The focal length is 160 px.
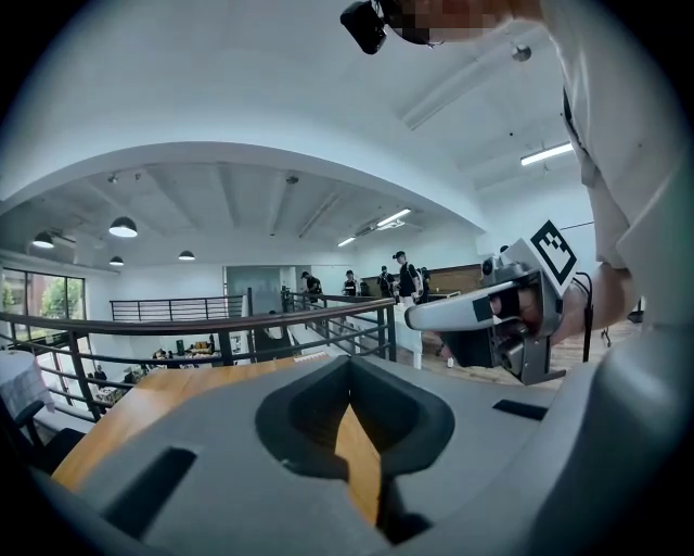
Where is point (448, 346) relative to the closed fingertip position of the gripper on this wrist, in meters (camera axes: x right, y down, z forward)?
(0.112, 0.029, 0.056)

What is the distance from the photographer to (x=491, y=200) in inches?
123.58

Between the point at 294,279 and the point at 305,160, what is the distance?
570.5cm

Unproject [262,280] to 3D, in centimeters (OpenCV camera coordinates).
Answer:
(-352.8, 15.6, 641.4)

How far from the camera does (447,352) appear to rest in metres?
0.169

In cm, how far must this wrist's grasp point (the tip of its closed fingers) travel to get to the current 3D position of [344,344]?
279.3

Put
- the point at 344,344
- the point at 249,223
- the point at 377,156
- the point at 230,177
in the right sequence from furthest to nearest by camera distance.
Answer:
the point at 249,223 → the point at 230,177 → the point at 344,344 → the point at 377,156

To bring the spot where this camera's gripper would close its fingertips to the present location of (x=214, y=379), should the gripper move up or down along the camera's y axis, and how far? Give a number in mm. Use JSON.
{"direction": "down", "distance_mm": 431}

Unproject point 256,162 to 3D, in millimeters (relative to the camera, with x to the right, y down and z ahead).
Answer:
(-735, -931, 1066)

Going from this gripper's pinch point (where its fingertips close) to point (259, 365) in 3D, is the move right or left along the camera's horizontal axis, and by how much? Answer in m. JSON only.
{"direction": "left", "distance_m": 0.483}

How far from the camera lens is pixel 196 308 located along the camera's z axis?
15.916ft

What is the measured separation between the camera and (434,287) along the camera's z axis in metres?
4.838

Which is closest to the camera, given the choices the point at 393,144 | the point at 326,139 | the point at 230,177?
the point at 326,139

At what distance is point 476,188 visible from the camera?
10.465 ft

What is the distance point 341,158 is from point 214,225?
6.289 metres

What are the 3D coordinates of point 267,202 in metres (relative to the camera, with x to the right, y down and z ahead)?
(-2.403, -2.247, 4.395)

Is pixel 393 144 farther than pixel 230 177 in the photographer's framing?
No

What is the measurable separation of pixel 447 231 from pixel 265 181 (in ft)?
17.231

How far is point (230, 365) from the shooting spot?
79.2 centimetres

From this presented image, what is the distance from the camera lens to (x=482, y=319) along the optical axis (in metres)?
0.117

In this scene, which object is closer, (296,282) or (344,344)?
(344,344)

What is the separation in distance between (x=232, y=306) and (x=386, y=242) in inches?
264.95

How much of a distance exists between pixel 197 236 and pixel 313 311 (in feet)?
22.150

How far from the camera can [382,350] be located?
1.428 metres

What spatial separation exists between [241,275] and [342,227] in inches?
178.85

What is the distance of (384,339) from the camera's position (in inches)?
61.60
